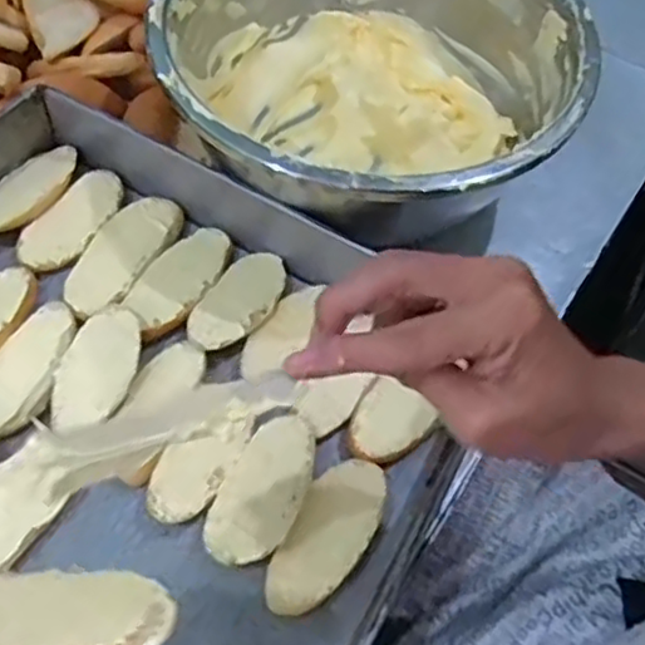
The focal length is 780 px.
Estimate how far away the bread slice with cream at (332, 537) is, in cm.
42.3
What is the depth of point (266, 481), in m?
0.421
